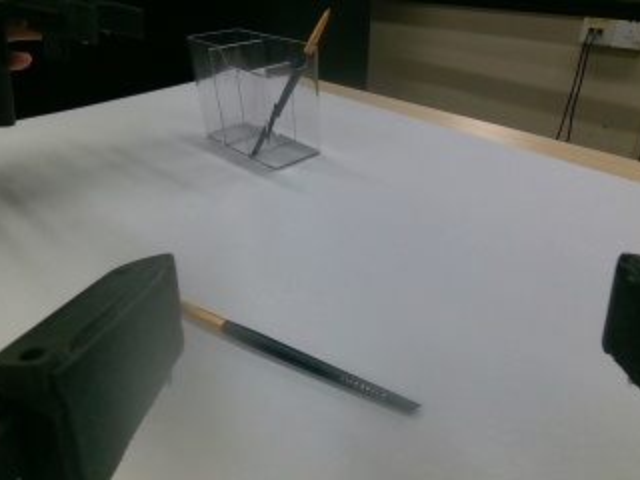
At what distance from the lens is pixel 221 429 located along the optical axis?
192 millimetres

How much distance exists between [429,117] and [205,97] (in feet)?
0.906

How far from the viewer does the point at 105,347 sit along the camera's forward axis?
0.205 ft

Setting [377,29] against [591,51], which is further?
[377,29]

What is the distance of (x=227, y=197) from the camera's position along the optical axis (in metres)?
0.364

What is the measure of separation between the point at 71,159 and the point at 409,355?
0.391 m

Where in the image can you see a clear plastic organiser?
[237,95]

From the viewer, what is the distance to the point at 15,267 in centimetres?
29.9

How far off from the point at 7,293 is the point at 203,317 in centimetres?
13.0

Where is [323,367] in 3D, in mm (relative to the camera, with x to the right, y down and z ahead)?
(2, 62, 212)

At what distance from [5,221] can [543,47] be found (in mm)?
1478

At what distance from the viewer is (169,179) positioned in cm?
39.6

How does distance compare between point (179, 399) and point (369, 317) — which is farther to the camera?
point (369, 317)

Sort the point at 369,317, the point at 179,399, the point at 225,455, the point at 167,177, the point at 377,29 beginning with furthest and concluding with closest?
the point at 377,29, the point at 167,177, the point at 369,317, the point at 179,399, the point at 225,455

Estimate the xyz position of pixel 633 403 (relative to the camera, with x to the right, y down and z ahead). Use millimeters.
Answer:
(141, 74, 185)

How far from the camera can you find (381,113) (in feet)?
1.714

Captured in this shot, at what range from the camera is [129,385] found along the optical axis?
0.069 m

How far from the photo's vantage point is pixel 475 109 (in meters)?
1.558
